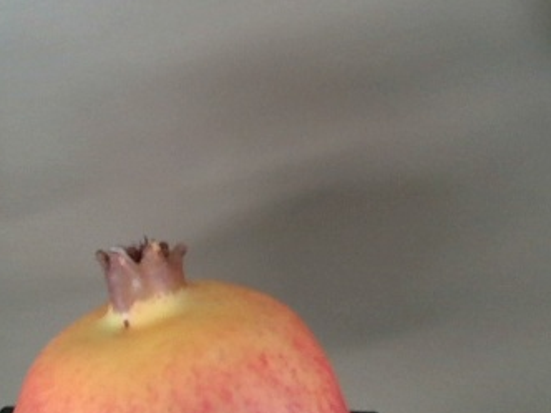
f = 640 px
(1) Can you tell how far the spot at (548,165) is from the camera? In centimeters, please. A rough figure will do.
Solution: 28 centimeters
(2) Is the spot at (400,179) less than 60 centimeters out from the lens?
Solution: Yes
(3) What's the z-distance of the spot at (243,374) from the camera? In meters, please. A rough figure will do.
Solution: 0.12 meters
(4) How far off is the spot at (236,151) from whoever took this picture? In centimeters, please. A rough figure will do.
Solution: 26 centimeters
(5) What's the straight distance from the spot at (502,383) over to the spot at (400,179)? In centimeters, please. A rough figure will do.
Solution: 12 centimeters
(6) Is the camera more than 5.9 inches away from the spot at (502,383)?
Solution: Yes
